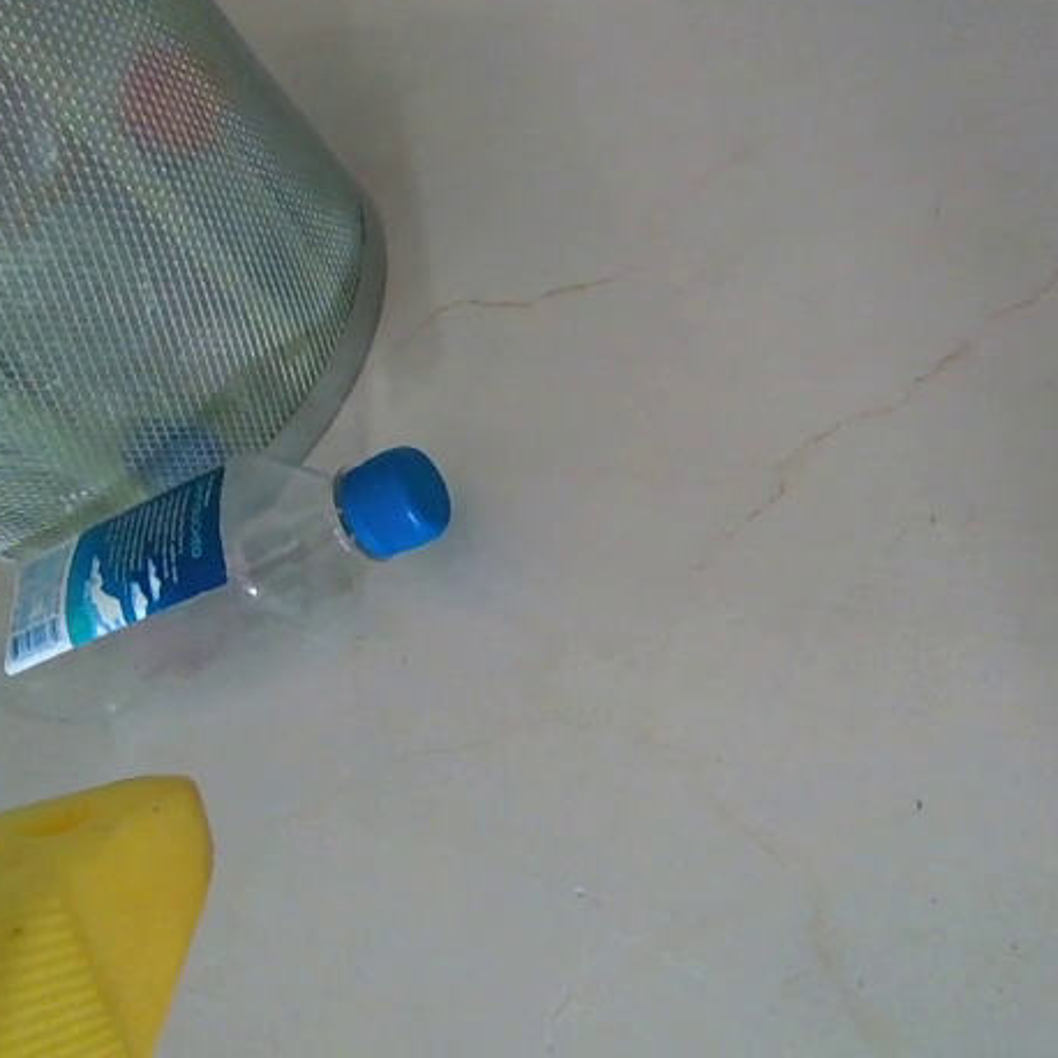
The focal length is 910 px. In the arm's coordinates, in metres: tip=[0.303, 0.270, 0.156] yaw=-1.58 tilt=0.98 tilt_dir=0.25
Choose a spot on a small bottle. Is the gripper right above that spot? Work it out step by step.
Small bottle: at (266, 539)
Where the gripper would land: (855, 900)
Offset right in the picture ≈ -0.153 m
Offset up in the picture ≈ 0.097 m
Picture right, in the arm's axes = (cos(yaw), sin(yaw)) = (cos(-1.58), sin(-1.58)) = (-0.009, -1.000)
Picture up, in the arm's axes = (-sin(yaw), cos(yaw)) = (1.000, -0.009)
Move = offset right × picture right + offset up × picture up = -0.153 × (-0.009, -1.000) + 0.097 × (1.000, -0.009) = (0.098, 0.152) m
Target = tip + move = (0.303, 0.270) + (0.098, 0.152) = (0.401, 0.422) m
Distance to move = √(0.098² + 0.152²) = 0.181 m
Lined up (within 0.02 m)? 0.181 ≥ 0.02, so no
